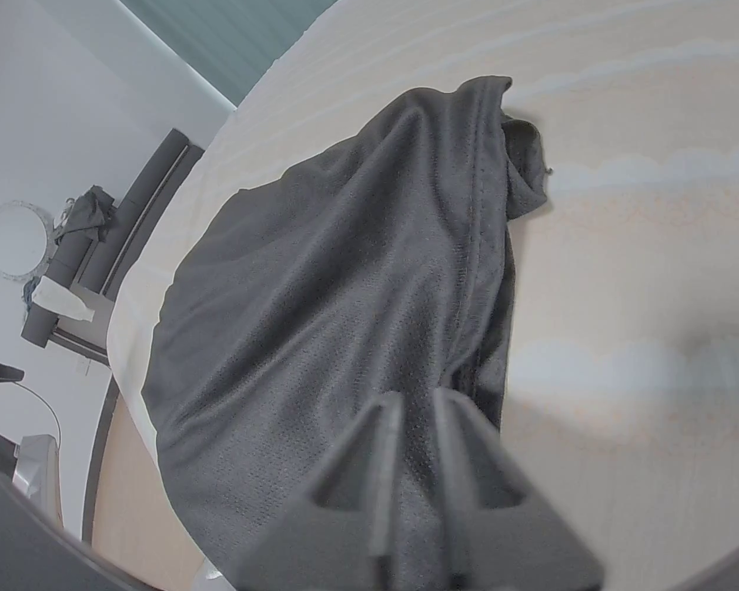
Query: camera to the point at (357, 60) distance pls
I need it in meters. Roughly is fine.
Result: Depth: 0.33 meters.
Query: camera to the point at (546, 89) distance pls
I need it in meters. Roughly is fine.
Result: Depth: 0.13 meters.
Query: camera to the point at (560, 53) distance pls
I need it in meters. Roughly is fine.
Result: Depth: 0.13 meters.
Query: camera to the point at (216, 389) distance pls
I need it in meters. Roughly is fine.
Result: Depth: 0.18 meters.
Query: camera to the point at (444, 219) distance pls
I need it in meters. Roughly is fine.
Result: Depth: 0.14 meters.
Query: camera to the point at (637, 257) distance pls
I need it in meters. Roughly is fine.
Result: Depth: 0.08 meters.
